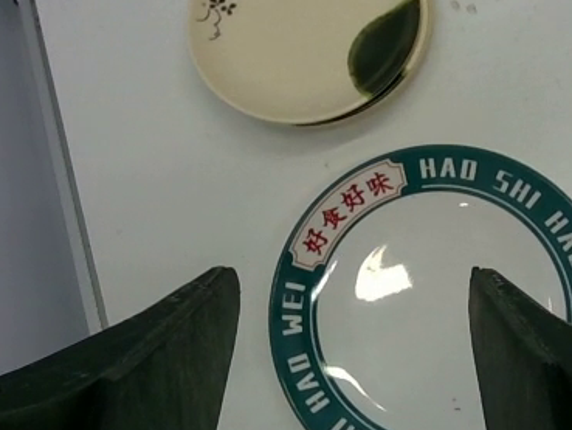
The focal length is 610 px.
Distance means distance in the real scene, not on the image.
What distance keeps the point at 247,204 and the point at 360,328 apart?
112mm

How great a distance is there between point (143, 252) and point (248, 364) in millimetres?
108

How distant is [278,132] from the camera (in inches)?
16.35

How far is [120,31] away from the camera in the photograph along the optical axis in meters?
0.470

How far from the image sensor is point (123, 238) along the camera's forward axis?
438 millimetres

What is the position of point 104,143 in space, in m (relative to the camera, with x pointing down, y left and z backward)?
(-0.051, 0.128, -0.457)

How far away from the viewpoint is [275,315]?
1.229 feet

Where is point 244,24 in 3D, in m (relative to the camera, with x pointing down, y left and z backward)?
(-0.126, 0.027, -0.409)

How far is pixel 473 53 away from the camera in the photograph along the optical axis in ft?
1.255

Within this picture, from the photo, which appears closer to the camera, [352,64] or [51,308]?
[352,64]

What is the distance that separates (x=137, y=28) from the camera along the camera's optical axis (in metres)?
0.466

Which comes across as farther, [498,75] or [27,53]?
[27,53]

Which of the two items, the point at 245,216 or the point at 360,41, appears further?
the point at 245,216

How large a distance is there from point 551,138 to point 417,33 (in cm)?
10.6

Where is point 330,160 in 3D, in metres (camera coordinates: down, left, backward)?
(-0.036, -0.030, -0.400)

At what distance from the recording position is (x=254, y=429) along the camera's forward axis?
384mm

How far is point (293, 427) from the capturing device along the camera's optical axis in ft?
1.234

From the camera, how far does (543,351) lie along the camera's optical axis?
87 mm

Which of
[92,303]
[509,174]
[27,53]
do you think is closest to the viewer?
[509,174]

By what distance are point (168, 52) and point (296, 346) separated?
9.18 inches

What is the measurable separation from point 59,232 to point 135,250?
0.276 feet

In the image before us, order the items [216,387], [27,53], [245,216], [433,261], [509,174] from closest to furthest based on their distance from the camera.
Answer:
[216,387] → [509,174] → [433,261] → [245,216] → [27,53]

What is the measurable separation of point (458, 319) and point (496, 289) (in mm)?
246
